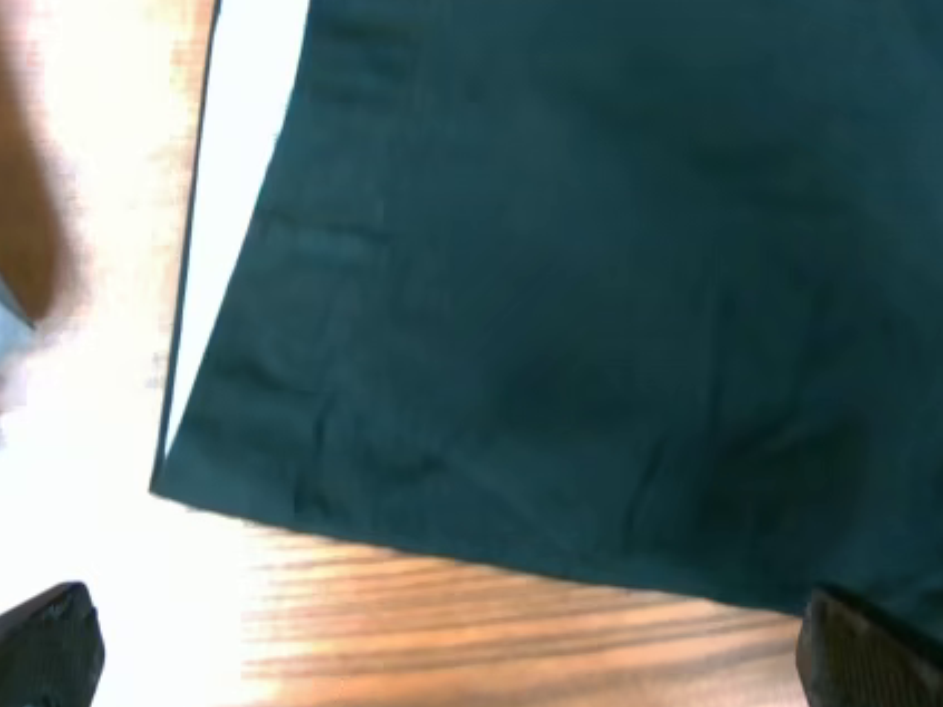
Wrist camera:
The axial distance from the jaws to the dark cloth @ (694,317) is 20.9 cm.
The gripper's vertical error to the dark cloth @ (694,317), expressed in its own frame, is 4.4 cm down.
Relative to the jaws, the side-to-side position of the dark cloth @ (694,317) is 10.0 cm right.
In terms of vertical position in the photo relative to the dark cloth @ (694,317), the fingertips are further down.
